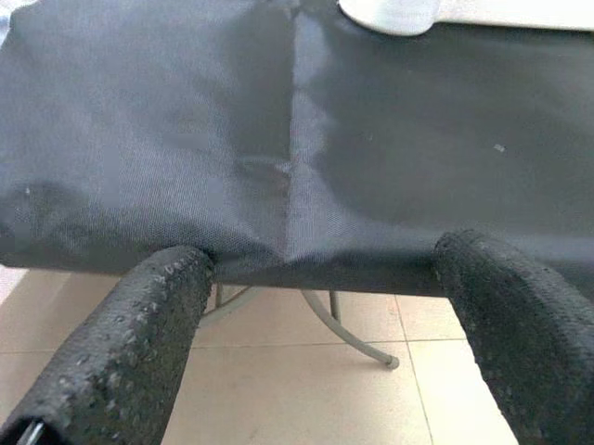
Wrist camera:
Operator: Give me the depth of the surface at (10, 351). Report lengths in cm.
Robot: 69.0 centimetres
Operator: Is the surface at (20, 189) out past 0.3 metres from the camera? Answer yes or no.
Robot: No
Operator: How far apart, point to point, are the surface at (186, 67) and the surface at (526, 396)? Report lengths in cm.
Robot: 16.1 centimetres
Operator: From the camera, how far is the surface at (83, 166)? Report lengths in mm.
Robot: 115 millimetres
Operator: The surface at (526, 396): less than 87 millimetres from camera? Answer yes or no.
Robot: Yes
